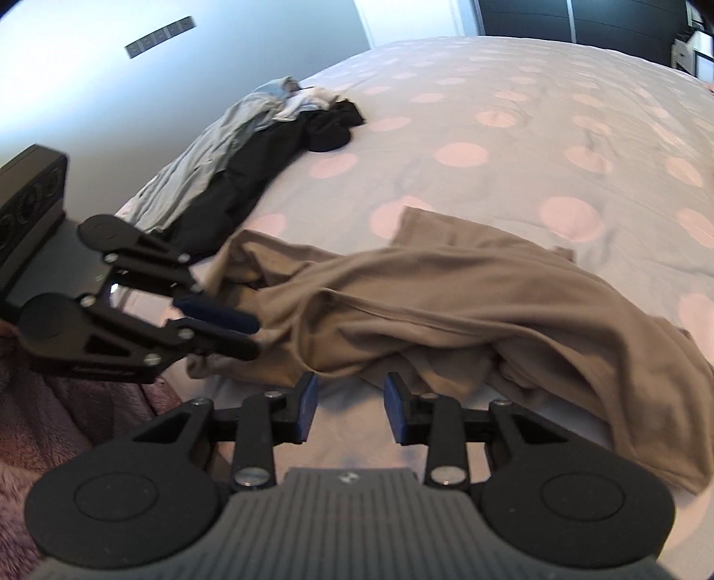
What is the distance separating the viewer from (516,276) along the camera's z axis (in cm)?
17.4

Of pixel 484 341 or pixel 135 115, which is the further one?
pixel 135 115

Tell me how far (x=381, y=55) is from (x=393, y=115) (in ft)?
2.898

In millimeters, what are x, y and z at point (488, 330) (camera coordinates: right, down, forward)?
(74, 16, 171)

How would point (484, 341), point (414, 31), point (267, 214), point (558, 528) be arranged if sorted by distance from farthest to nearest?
point (414, 31) > point (267, 214) > point (484, 341) > point (558, 528)

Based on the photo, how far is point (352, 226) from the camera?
357mm

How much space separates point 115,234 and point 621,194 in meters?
0.487

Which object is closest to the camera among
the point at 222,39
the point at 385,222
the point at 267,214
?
the point at 385,222

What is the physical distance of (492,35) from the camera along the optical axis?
5.561 ft

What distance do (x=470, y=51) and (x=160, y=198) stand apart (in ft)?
3.541

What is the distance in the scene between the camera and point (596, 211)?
274 mm

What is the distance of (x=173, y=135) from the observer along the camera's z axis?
1.471 metres

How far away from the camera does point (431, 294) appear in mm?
205

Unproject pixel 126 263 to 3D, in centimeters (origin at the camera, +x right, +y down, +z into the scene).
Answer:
(-14.1, -2.3, 17.4)

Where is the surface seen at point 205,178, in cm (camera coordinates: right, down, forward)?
(-24.2, -20.1, 48.9)

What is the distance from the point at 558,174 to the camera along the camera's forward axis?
0.327 meters

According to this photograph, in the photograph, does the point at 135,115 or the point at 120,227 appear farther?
the point at 135,115

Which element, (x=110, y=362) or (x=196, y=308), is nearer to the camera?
(x=110, y=362)

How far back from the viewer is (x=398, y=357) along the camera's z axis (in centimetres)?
21.6

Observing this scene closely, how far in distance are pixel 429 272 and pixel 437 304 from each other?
27mm

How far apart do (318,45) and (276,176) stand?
2.186 m

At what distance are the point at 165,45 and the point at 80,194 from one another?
35.79 inches

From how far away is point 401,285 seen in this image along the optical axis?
0.734ft
